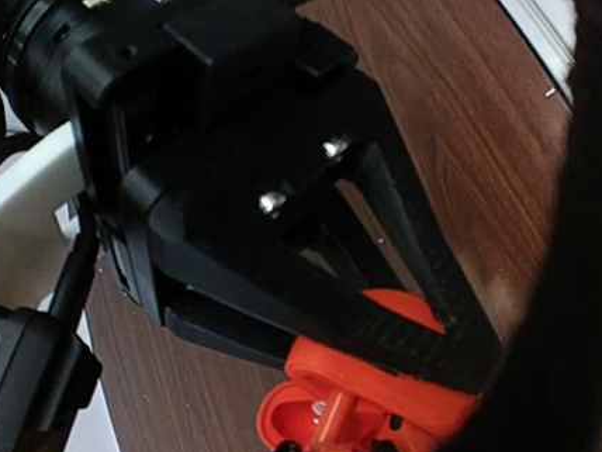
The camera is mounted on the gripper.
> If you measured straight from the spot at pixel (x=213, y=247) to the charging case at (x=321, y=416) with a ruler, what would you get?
5 cm
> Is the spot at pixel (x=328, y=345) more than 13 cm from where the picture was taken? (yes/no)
no
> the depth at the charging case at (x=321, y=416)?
11 cm
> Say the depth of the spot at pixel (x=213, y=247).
8 cm
